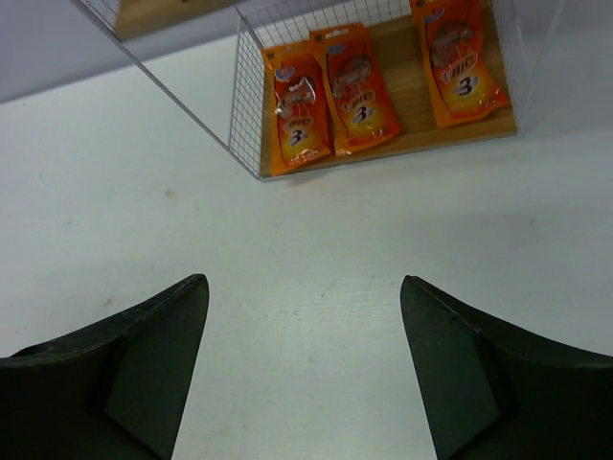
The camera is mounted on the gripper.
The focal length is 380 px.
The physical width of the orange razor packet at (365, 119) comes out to 7 cm.
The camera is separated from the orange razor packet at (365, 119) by 42 cm.
